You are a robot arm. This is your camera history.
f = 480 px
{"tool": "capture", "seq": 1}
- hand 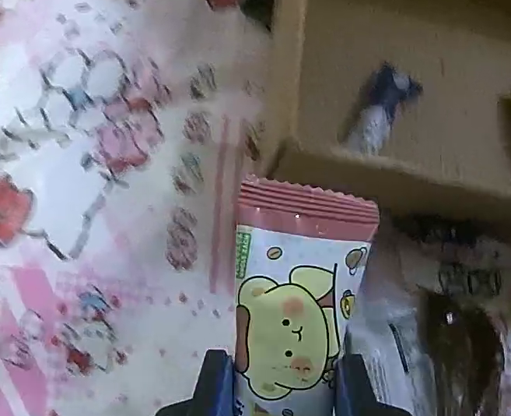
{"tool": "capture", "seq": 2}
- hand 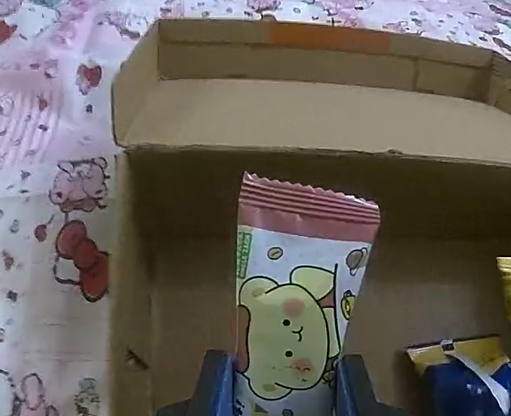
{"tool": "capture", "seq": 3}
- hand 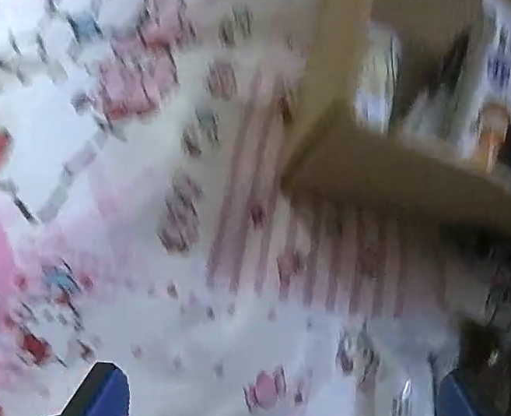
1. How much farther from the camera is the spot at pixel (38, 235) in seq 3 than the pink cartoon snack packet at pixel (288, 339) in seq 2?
53 mm
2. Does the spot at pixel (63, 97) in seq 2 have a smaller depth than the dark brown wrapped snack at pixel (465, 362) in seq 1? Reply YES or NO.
NO
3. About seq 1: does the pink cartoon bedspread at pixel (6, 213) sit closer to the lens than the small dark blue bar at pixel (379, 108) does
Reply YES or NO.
YES
